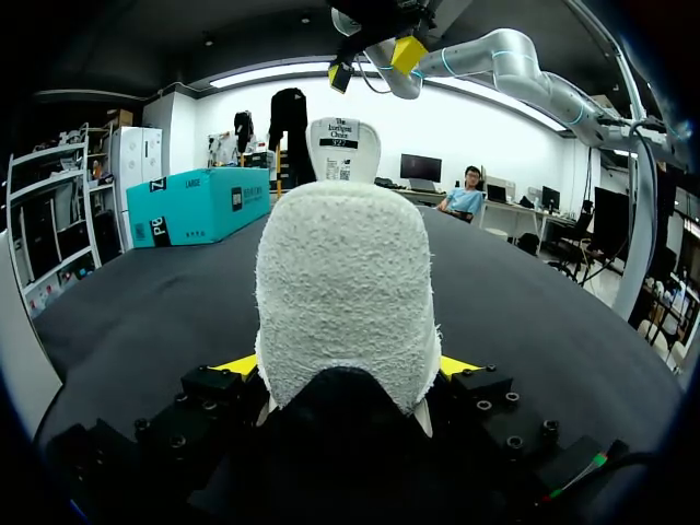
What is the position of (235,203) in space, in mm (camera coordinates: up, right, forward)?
(154, -269, 494)

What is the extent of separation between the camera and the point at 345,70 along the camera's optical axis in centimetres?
20.0

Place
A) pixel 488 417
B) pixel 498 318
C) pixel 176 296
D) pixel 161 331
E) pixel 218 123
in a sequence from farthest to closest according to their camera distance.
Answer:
pixel 218 123 > pixel 176 296 > pixel 498 318 > pixel 161 331 > pixel 488 417

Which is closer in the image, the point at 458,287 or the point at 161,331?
the point at 161,331

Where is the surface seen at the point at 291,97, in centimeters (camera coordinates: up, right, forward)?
(169.5, -56.2, 179.2)

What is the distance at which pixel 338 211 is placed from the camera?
6.1 cm

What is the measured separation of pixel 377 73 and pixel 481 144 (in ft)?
6.243

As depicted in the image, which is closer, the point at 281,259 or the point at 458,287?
the point at 281,259

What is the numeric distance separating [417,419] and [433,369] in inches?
0.79

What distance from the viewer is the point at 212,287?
247mm

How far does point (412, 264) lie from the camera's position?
0.065 m

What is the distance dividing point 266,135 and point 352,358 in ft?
11.763

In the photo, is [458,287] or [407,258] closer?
[407,258]

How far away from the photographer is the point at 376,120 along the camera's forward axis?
2755mm

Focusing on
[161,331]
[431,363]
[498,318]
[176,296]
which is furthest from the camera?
[176,296]

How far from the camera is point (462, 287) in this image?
0.260 m

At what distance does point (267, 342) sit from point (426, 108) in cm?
368.9

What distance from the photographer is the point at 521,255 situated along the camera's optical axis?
0.395 metres

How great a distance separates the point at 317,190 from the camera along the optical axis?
0.204ft

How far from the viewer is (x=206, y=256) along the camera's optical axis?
34.5 cm

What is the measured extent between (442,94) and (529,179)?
213.2cm

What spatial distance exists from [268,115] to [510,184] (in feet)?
13.029

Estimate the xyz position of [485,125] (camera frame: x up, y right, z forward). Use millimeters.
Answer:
(2275, 2179, 2673)
